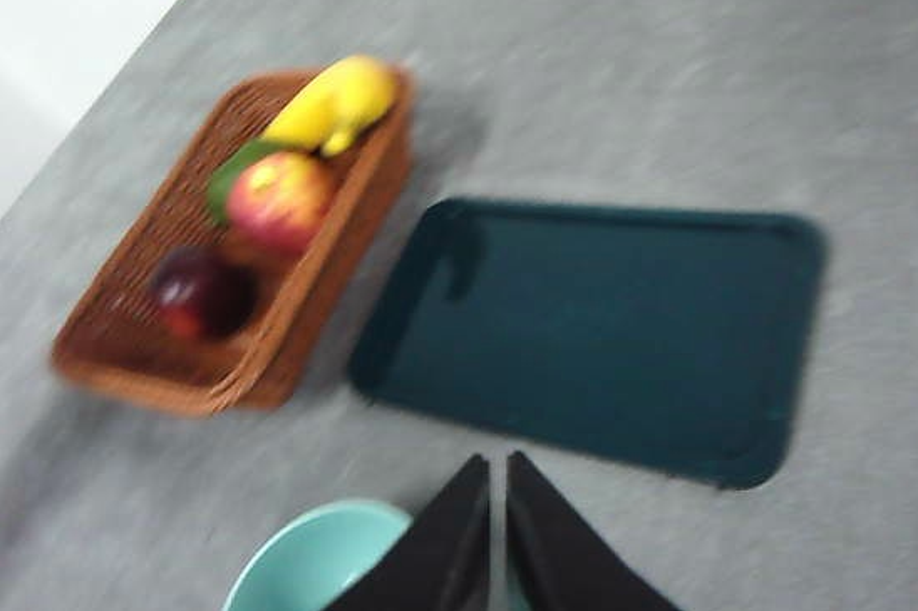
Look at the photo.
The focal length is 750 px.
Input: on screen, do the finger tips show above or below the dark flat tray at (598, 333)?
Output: In the image, the finger tips are below the dark flat tray at (598, 333).
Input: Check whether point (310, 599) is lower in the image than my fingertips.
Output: Yes.
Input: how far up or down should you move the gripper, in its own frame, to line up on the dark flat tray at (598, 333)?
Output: Shift 4.1 inches down.
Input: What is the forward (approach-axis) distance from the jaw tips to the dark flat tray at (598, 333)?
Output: Roughly 11.4 inches.
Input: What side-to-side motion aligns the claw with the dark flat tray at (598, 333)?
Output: Around 2.4 inches to the right.
